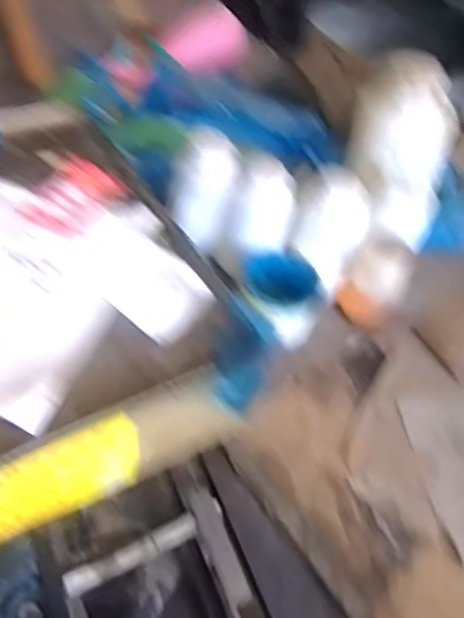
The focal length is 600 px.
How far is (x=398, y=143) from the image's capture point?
2.002ft

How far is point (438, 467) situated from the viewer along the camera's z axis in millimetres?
1485

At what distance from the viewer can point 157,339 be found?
43.1 cm

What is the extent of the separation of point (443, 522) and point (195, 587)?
0.55 meters

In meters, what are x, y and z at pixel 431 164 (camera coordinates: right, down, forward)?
(0.205, -0.151, 0.624)

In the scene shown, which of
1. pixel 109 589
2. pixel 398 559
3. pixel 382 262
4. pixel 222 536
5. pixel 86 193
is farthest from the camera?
pixel 398 559

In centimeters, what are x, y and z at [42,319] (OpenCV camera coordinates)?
(-13.3, 0.7, 41.2)

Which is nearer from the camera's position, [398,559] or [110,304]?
[110,304]

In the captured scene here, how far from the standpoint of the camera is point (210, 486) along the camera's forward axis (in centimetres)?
103.6

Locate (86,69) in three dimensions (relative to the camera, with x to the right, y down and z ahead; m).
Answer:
(-0.194, -0.320, 0.755)

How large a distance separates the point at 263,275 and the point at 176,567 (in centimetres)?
77.6

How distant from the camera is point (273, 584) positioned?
120.2 cm

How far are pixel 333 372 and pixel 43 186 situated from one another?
114.5cm

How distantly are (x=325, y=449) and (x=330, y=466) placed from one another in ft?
0.12

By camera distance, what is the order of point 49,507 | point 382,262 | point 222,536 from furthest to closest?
1. point 222,536
2. point 382,262
3. point 49,507

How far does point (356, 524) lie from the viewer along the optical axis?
1.34 m

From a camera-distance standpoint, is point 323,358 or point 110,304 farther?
point 323,358

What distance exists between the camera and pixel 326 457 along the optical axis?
1412mm

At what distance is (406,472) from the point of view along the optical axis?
141.3 cm

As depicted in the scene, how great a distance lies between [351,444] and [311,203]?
0.96 m

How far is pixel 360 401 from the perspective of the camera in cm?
151.0

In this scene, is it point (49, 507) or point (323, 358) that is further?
point (323, 358)

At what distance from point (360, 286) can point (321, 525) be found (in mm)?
850
